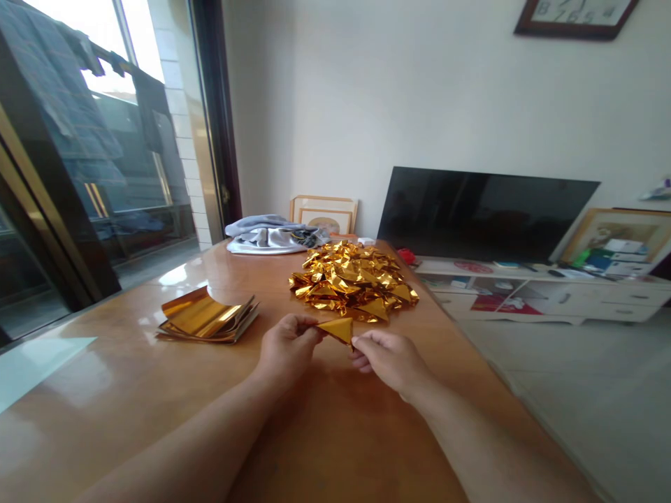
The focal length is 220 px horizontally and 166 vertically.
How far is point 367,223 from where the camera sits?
1604 mm

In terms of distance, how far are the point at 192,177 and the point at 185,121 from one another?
0.357 m

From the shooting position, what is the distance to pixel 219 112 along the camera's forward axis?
1.151 m

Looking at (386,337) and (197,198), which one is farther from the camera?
(197,198)

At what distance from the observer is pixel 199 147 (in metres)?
1.216

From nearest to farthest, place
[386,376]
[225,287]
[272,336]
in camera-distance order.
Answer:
[386,376], [272,336], [225,287]

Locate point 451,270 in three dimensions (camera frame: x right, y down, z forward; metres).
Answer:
(0.768, 0.172, 1.474)

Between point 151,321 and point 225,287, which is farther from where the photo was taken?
point 225,287

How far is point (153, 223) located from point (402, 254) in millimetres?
1433

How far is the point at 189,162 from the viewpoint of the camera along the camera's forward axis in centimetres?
130.9

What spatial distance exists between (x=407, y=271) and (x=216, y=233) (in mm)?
1287

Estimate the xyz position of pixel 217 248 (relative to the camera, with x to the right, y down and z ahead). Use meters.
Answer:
(-0.832, -0.020, 1.566)

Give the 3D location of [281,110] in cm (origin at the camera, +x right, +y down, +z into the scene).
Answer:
(-31.4, -109.4, 134.9)

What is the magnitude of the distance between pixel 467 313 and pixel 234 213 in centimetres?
186.0

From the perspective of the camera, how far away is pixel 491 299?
2067 mm

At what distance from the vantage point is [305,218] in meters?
1.687

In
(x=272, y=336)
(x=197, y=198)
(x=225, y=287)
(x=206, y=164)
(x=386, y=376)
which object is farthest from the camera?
(x=225, y=287)

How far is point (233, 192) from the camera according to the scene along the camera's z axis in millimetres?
1375

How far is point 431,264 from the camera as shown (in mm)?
1537

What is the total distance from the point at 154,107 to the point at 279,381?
290.2cm

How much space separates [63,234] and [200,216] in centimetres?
90.8

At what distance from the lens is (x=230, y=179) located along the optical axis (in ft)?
4.418
